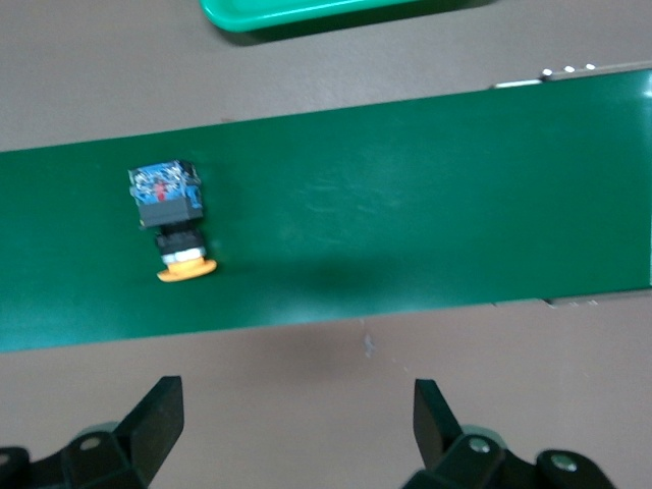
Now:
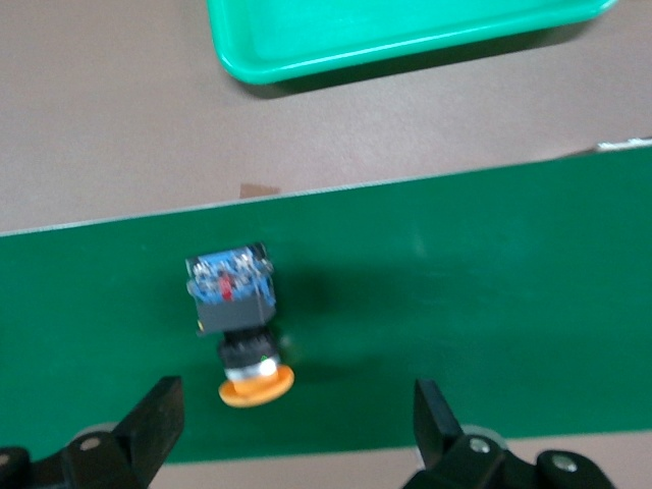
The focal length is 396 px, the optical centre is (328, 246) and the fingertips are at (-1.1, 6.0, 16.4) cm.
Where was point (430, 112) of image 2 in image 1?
[378, 61]
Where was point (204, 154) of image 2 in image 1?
[189, 92]
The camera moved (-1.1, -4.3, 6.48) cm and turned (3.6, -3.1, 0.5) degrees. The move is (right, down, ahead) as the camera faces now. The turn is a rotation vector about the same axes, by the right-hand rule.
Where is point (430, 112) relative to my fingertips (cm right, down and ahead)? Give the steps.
Match in image 1: (378, 61)
Lens distortion: small
Without the rotation = (378, 61) rotated by (-3.6, 3.1, -0.5) degrees = (397, 89)
Disparity in x = 397 - 430 = -33 px
Pixels from centre = 397 - 328 = 69 px
Depth = (focal length · move right - pixels from centre · move ahead) / disparity = (396 · (-1.1) - 69 · 6.48) / (-33) = (-435.6 - 447.12) / (-33) = -882.72 / (-33) = 26.7 cm
Right of the camera = (x - centre x) · depth / focal length = (430 - 328) · 26.7 / 396 = 6.9 cm
Down from the camera = (y - centre y) · depth / focal length = (112 - 246) · 26.7 / 396 = -9.0 cm
Offset = (right, down, depth) - fingertips = (6.9, -9.0, 26.7) - (-1.1, 6.0, 16.4) = (8.0, -15.0, 10.3) cm
Between the fingers? no
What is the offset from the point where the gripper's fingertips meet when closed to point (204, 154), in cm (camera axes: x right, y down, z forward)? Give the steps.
Match in image 1: (189, 92)
Lens distortion: small
Without the rotation = (189, 92) rotated by (-3.6, 3.1, -0.5) degrees = (214, 123)
Disparity in y = 123 - 154 = -31 px
Pixels from centre = 123 - 246 = -123 px
Depth = (focal length · move down - pixels from centre · move ahead) / disparity = (396 · (-4.3) - (-123) · 6.48) / (-31) = (-1702.8 - (-797.04)) / (-31) = -905.76 / (-31) = 29.2 cm
Right of the camera = (x - centre x) · depth / focal length = (204 - 328) · 29.2 / 396 = -9.1 cm
Down from the camera = (y - centre y) · depth / focal length = (154 - 246) · 29.2 / 396 = -6.8 cm
Offset = (right, down, depth) - fingertips = (-9.1, -6.8, 29.2) - (-1.1, 6.0, 16.4) = (-8.0, -12.8, 12.8) cm
Between the fingers? no
